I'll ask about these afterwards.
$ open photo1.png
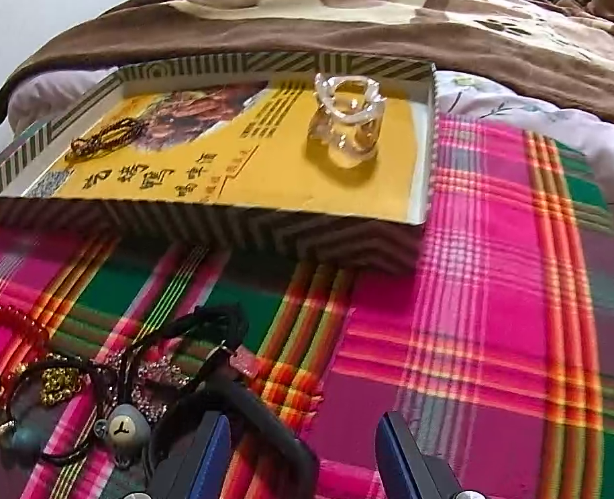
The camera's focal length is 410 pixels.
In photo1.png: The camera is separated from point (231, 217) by 20 centimetres.
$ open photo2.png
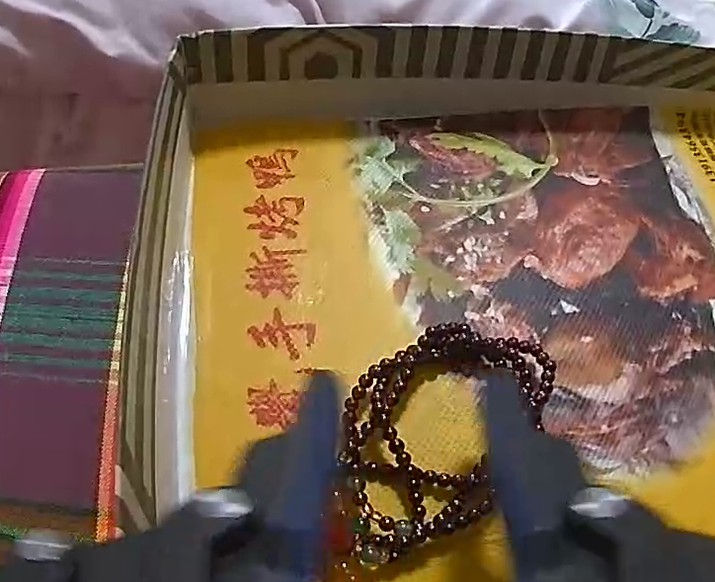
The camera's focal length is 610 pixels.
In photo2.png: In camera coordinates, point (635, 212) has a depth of 18 centimetres.
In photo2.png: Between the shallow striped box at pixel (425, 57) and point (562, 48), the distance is 5 centimetres.
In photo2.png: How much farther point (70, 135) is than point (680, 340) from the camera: 20 centimetres.
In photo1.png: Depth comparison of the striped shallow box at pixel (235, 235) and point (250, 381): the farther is the striped shallow box at pixel (235, 235).
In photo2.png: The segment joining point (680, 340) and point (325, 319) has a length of 10 centimetres.
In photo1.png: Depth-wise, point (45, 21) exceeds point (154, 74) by 81 centimetres.
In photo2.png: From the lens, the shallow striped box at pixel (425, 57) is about 18 centimetres away.
